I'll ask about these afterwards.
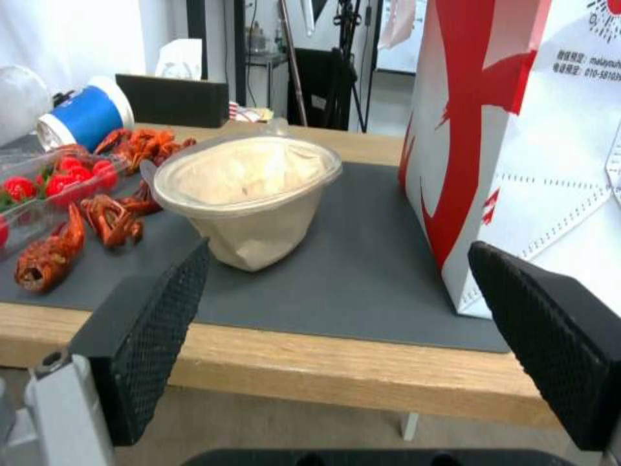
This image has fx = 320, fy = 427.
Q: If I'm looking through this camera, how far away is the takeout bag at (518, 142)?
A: About 21.8cm.
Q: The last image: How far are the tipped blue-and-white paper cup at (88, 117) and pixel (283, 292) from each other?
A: About 43.6cm.
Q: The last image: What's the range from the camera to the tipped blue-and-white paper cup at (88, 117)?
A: About 50.2cm.
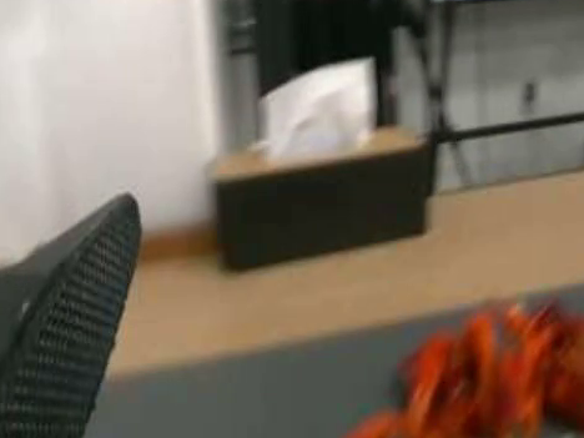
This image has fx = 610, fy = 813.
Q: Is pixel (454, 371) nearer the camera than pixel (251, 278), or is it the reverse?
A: Pixel (454, 371).
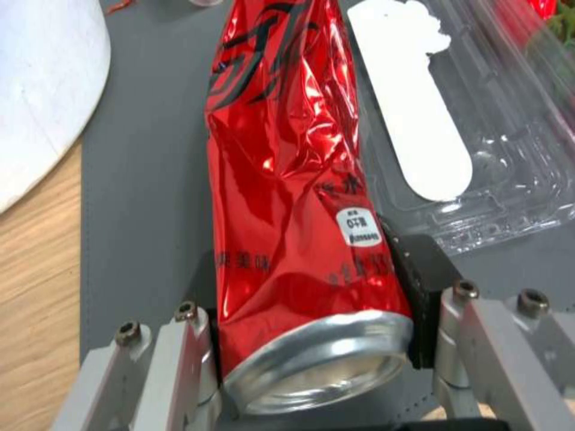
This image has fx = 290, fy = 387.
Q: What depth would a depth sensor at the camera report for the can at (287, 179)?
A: About 10.2cm.
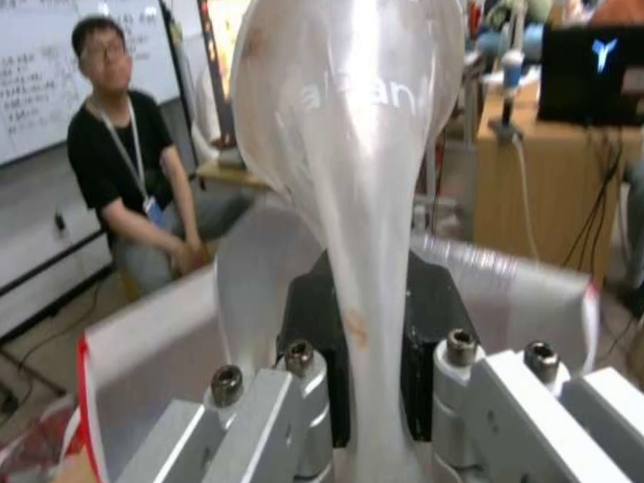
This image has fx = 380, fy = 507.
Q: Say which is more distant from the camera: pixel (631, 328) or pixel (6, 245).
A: Pixel (6, 245).
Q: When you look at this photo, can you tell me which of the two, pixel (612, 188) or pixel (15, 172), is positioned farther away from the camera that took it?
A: Pixel (15, 172).
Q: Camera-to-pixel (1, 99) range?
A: About 183.7cm.
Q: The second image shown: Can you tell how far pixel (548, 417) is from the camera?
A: About 38.2cm.
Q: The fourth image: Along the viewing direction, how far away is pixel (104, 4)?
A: About 217.1cm.
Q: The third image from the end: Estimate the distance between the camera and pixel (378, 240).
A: About 64.3cm.
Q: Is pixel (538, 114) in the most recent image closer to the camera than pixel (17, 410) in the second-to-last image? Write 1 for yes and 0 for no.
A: 0
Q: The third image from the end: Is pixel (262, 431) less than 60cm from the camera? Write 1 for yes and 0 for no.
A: 1
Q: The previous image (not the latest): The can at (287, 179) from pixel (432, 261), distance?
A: About 5.1cm.
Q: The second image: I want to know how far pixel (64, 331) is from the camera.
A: About 9.6cm.
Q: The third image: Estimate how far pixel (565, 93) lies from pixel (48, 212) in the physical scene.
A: About 29.6cm.
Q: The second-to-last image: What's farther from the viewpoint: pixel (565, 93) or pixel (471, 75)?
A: Pixel (471, 75).
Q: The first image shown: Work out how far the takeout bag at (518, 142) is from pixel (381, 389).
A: About 16.1cm.
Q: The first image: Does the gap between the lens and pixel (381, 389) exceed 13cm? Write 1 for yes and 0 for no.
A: 1
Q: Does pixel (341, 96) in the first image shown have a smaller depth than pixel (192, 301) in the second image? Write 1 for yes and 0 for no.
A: 0
